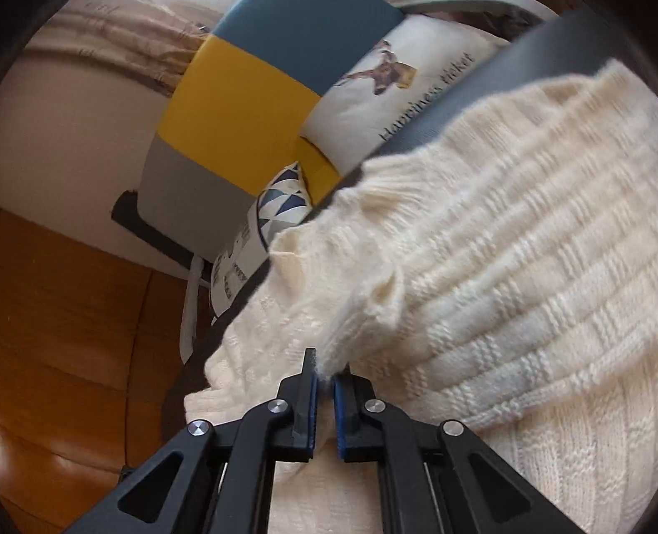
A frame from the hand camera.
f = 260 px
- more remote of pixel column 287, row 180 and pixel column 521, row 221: pixel column 287, row 180
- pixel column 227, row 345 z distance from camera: 0.276 m
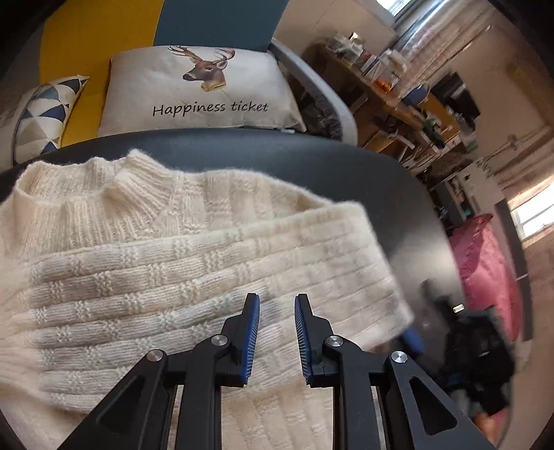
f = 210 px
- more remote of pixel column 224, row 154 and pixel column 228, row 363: pixel column 224, row 154
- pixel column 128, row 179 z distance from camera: 0.124 m
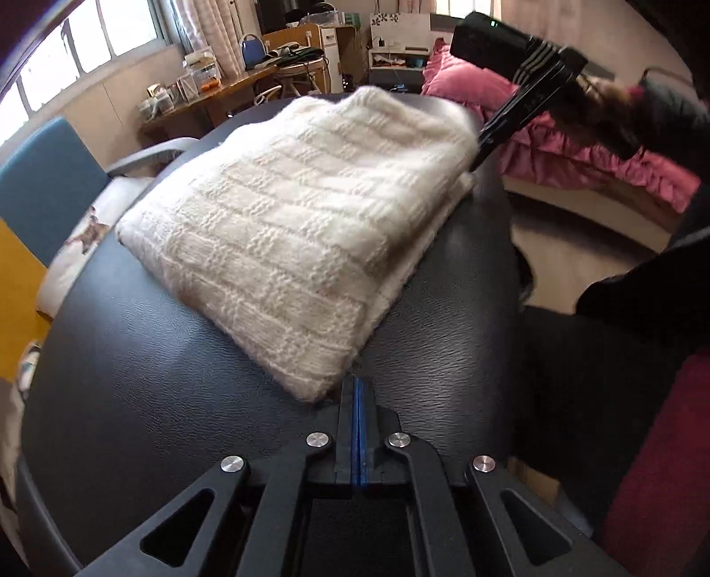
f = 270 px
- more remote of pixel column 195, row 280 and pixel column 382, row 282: pixel column 382, row 282
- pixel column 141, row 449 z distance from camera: 0.142 m
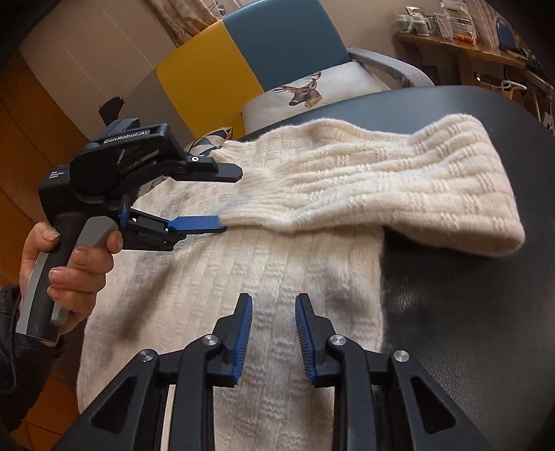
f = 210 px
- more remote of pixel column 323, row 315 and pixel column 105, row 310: pixel column 105, row 310
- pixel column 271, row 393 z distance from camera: 0.101 m
